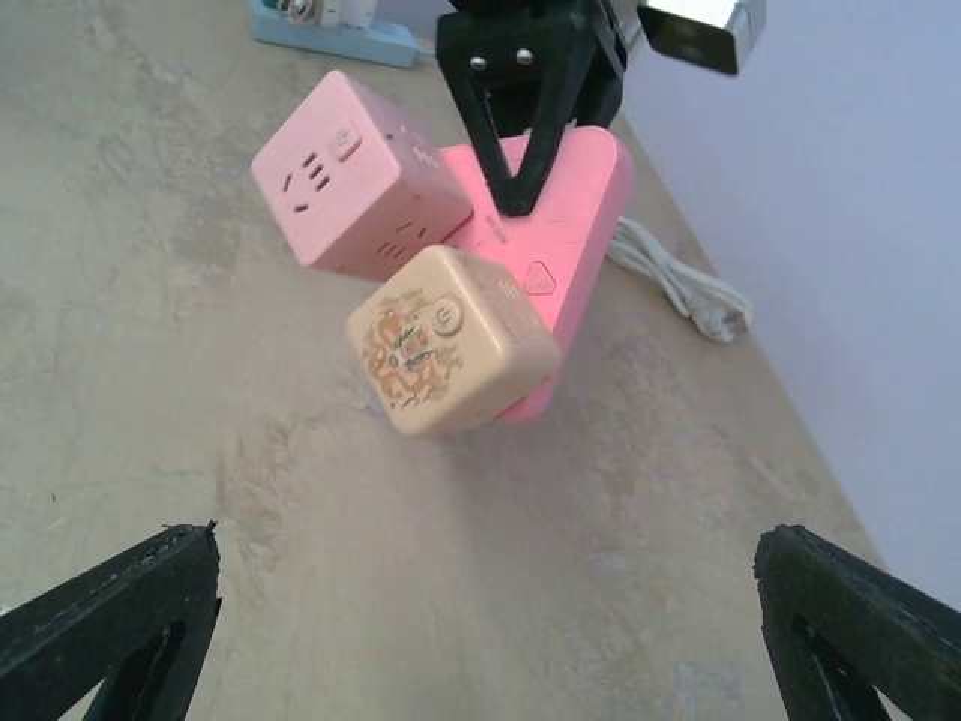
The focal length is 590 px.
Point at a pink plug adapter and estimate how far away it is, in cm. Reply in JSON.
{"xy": [358, 188], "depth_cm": 22.3}
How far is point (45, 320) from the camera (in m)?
0.316
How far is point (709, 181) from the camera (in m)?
0.698
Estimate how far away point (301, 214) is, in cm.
23.5
